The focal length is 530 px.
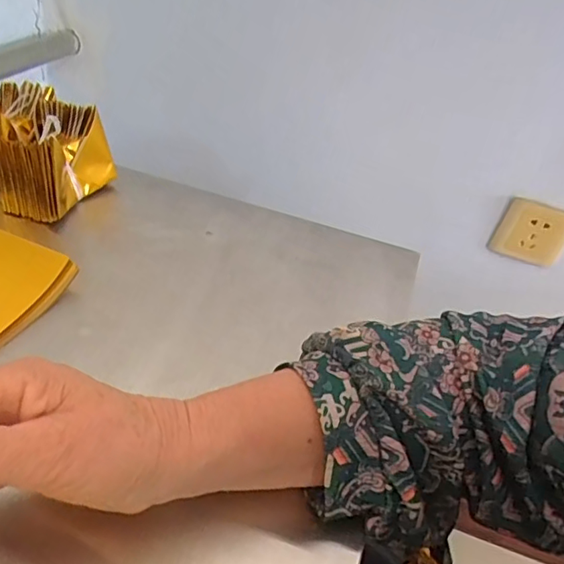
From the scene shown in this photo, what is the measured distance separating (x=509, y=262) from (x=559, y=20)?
1.392 ft

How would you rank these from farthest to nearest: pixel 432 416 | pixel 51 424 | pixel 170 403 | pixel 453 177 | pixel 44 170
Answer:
pixel 453 177 > pixel 44 170 > pixel 432 416 > pixel 170 403 > pixel 51 424

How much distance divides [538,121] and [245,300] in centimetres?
40.7

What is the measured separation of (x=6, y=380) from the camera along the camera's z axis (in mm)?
224

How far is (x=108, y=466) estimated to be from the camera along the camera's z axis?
8.58 inches

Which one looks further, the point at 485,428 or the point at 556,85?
the point at 556,85

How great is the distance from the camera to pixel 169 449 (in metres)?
0.240

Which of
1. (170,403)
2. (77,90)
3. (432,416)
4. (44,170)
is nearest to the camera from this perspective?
(170,403)

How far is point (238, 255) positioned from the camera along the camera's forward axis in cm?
46.7

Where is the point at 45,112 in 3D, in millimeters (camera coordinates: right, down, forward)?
(-224, -161, 488)

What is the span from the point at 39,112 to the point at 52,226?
11.6cm

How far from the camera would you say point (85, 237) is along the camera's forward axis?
46.6cm

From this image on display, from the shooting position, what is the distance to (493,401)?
0.997 ft

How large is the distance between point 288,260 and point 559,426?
0.823ft

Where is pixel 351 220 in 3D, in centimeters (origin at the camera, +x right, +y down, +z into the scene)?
(11.1, -10.0, 86.5)

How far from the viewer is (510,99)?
0.551 metres

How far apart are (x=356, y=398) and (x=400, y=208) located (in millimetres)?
565

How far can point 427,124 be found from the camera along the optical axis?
0.606 meters

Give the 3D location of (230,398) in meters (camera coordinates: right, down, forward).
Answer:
(-0.027, 0.059, 0.270)

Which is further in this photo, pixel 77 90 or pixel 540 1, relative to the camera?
pixel 77 90

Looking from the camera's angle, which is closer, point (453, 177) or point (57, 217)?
point (57, 217)

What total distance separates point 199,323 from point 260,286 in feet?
0.228

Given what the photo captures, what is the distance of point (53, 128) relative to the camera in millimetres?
476
